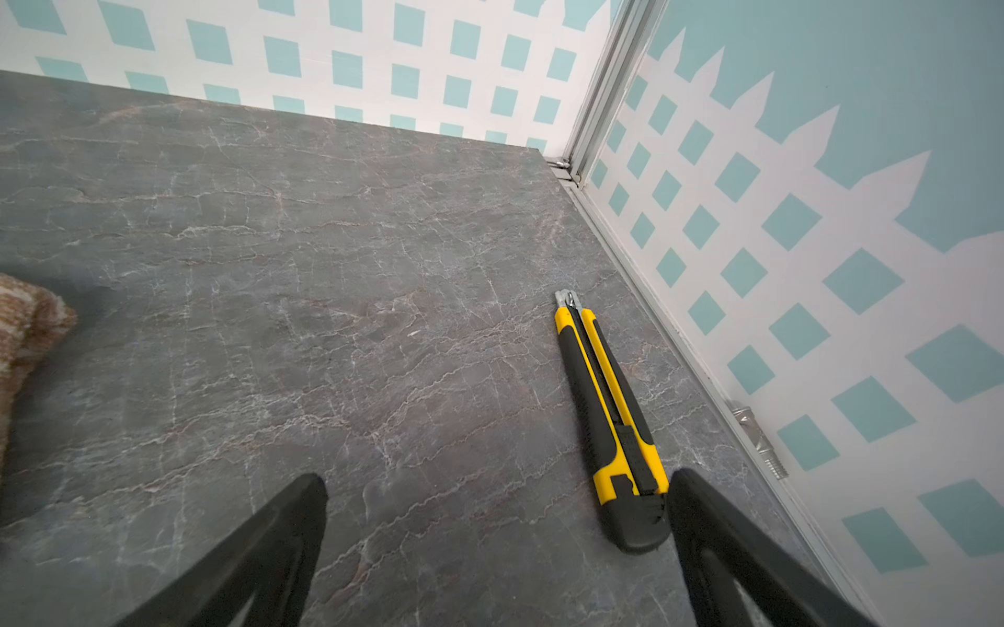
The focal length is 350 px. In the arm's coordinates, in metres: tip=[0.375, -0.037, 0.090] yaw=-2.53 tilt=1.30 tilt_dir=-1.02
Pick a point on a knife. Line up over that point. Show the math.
Knife: pixel (606, 401)
Where the gripper would land: (450, 579)
Offset right in the image ≈ 0.084 m
Offset up in the image ≈ 0.085 m
Image right, in the arm's axes = (cos(yaw), sin(yaw)) = (cos(-2.53), sin(-2.53)) = (-0.819, -0.574)
Image up, in the arm's axes = (-sin(yaw), cos(yaw)) = (0.574, -0.819)
Move = offset right * image right + offset up * image up = 0.084 * (-0.819, -0.574) + 0.085 * (0.574, -0.819) = (-0.020, -0.118) m
Target = tip + move = (0.375, -0.037) + (-0.020, -0.118) = (0.355, -0.155) m
Length of the move = sqrt((-0.020)^2 + (-0.118)^2) = 0.120 m
Lined up before the move (within 0.02 m)? 0.120 >= 0.02, so no
